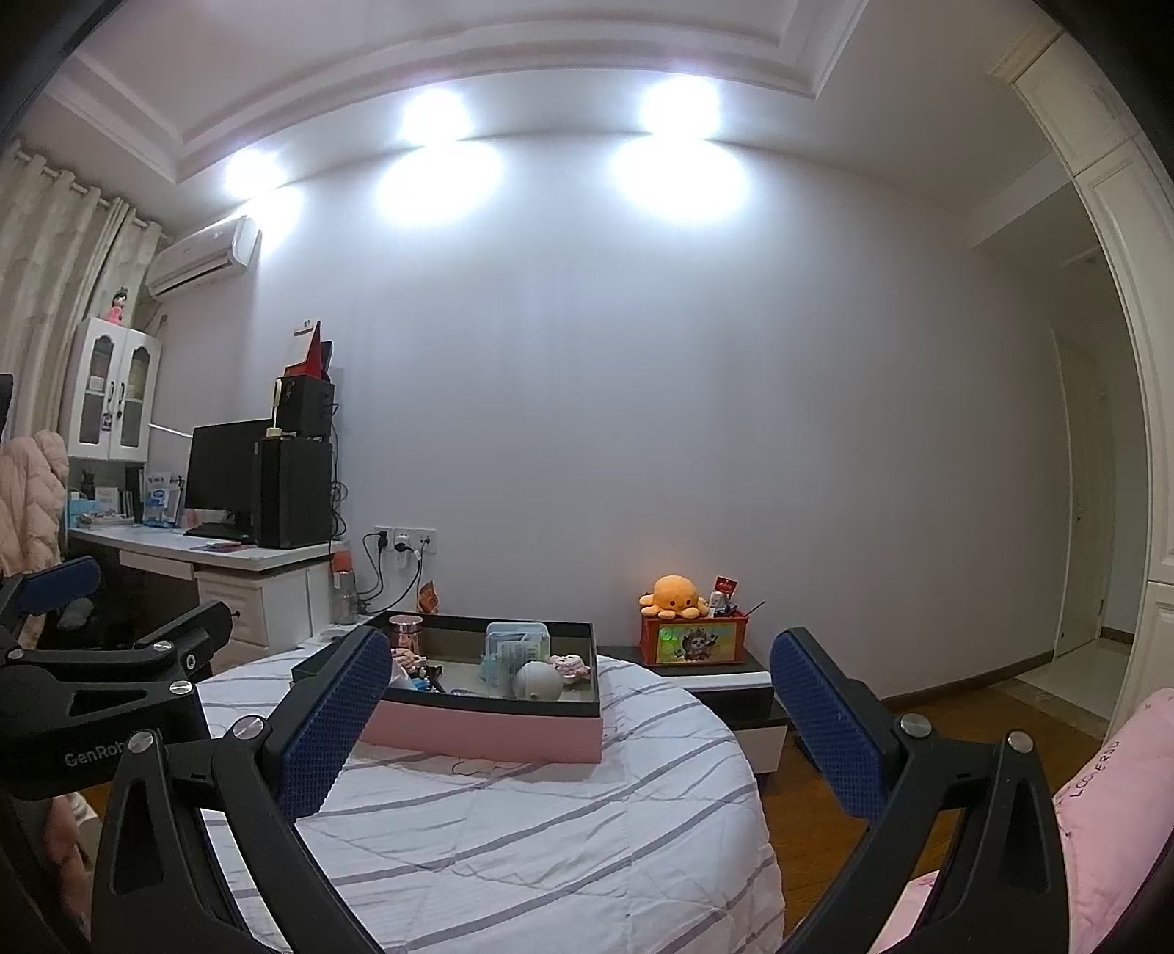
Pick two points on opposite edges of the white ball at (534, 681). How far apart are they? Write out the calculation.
Real span ≈ 4.2 cm
Edges: (513, 681), (563, 681)
Apparent span = 563 - 513 = 50 px
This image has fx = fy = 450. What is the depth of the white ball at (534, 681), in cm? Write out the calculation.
Depth = focal length × real span / apparent span = 450 × 4.2 / 50 = 37.8 cm
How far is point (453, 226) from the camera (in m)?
1.54
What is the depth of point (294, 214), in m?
1.55
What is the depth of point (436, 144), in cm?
153.8
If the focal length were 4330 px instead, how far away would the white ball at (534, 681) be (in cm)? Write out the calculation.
Depth = focal length × real span / apparent span = 4330 × 4.2 / 50 = 363.7 cm
